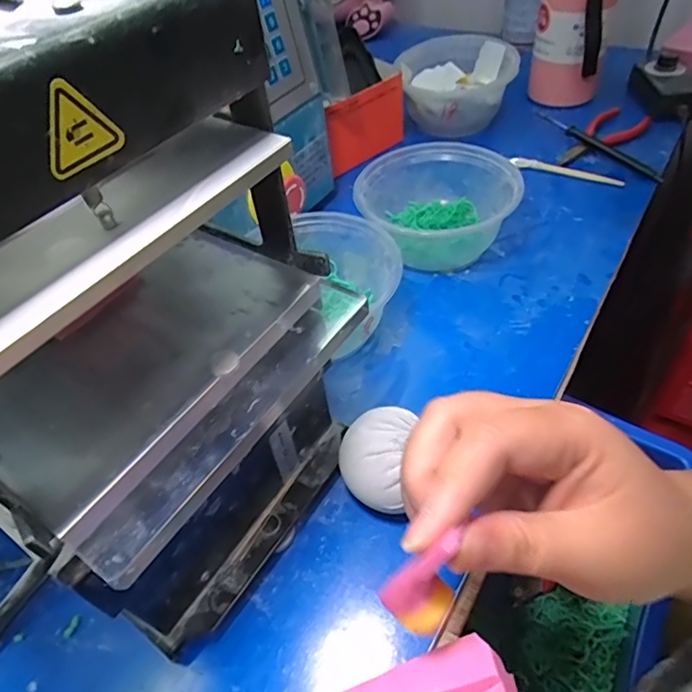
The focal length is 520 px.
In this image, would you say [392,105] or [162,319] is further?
[392,105]

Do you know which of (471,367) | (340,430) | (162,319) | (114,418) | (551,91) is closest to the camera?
(114,418)

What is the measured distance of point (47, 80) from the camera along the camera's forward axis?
0.117 m

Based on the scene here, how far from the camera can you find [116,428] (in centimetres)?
18.2

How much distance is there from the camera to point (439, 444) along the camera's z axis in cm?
17.9

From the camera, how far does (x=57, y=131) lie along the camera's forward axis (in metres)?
0.122

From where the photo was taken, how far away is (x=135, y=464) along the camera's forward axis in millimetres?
172

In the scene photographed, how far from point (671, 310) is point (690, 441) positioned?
0.359 metres

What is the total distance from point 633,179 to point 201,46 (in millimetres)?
479

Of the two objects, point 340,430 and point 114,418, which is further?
point 340,430

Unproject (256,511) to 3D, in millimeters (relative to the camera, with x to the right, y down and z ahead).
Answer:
(-51, 94, 292)

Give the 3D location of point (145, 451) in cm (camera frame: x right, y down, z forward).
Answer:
(-6.8, 3.6, 17.6)

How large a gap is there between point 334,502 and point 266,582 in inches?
2.30

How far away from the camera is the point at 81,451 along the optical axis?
0.577 ft

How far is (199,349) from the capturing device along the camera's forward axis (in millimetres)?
205

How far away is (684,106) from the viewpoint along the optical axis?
544 mm

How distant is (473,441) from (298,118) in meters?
0.368

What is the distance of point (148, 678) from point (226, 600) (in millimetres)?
54

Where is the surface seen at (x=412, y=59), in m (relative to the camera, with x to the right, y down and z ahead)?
(0.076, -0.327, 0.590)

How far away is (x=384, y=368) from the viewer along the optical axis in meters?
0.384

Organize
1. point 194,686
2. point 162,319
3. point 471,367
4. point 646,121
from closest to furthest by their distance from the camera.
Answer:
point 162,319, point 194,686, point 471,367, point 646,121

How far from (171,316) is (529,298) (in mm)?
295

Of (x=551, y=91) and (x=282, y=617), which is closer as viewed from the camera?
(x=282, y=617)
